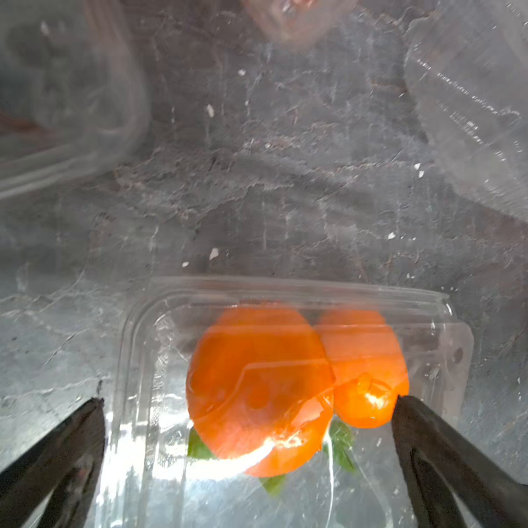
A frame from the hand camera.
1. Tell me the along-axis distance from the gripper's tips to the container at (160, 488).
1.1 inches
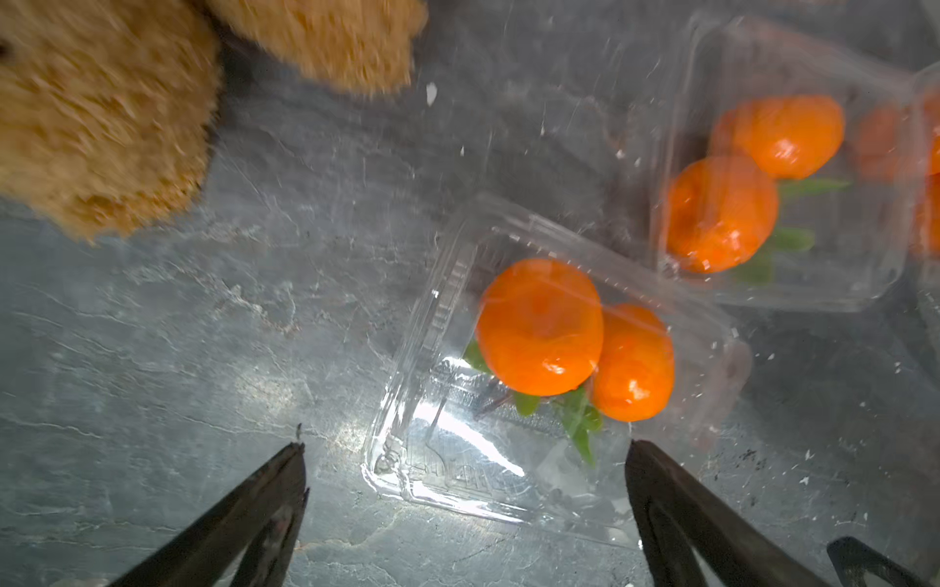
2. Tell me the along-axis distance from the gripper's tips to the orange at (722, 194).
4.8 inches
